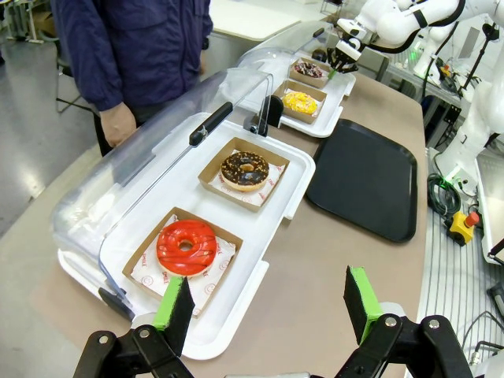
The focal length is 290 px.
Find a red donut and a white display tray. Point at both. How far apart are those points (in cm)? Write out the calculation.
Red donut: at (193, 234), depth ~ 43.0 cm
White display tray: at (179, 189), depth ~ 52.3 cm
Gap in the image plane ~ 8.4 cm
Depth gap = 52.3 - 43.0 = 9.3 cm
Straight-line distance = sqrt(gap in the image plane**2 + depth gap**2) = sqrt(8.4**2 + 9.3**2) = 12.5 cm
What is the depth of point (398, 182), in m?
0.64
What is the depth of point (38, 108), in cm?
186.2
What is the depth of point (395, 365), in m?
0.36
